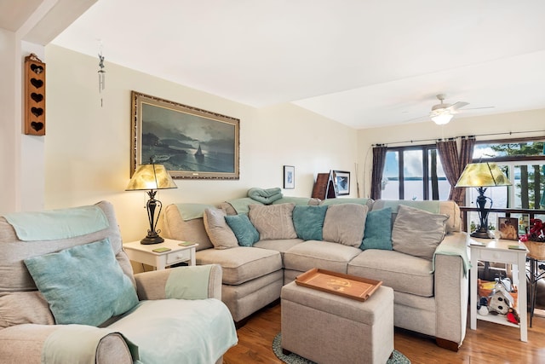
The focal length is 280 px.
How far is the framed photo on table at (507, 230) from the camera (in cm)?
251.8
